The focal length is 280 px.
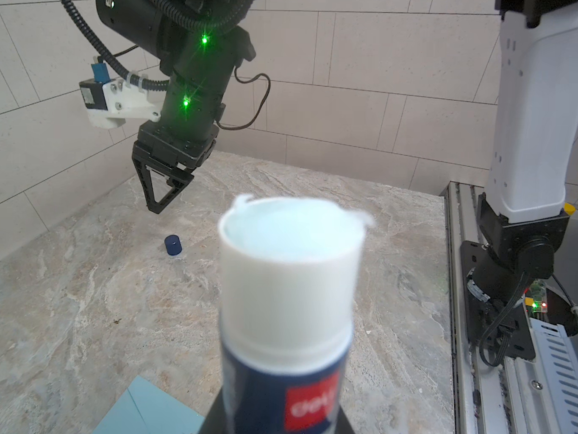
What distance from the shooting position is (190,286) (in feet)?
1.433

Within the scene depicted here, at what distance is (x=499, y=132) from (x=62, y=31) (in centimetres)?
71.3

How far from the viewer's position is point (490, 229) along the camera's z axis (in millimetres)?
366

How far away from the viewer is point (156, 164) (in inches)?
11.86

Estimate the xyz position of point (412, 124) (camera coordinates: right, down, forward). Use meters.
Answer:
(0.273, -0.191, 0.666)

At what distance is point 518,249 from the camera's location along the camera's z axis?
1.148ft

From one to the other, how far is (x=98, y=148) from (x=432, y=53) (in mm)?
730

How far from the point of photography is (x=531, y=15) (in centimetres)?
23.5

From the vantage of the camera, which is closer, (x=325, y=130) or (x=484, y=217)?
(x=484, y=217)

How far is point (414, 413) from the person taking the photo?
1.041ft

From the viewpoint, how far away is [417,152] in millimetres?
696

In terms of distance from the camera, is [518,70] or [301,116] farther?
[301,116]

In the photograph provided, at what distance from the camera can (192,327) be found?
1.256ft

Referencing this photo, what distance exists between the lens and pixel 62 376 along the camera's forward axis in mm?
323

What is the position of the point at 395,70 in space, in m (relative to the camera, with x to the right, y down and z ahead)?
(0.219, -0.284, 0.627)

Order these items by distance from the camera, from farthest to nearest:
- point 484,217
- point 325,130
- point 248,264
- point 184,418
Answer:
point 325,130 → point 484,217 → point 184,418 → point 248,264

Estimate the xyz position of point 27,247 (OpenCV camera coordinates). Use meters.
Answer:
(-0.486, 0.052, 0.491)

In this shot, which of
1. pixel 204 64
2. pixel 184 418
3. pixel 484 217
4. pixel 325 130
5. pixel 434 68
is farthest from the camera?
pixel 325 130

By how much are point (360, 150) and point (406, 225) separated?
0.798ft

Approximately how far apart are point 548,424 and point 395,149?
0.530 m

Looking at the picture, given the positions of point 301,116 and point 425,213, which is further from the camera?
point 301,116

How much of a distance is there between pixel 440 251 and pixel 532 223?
19.7 centimetres

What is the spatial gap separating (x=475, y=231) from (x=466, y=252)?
0.273 feet
